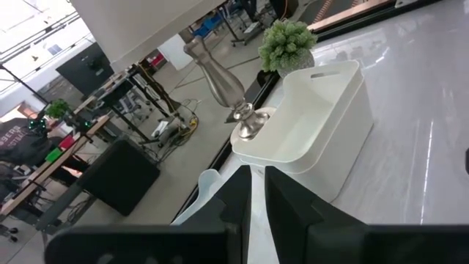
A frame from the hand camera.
What's the range from the camera to the plant at [289, 41]?
Answer:
543 mm.
Width of the plant at [289, 41] please.
Answer:
138 mm.
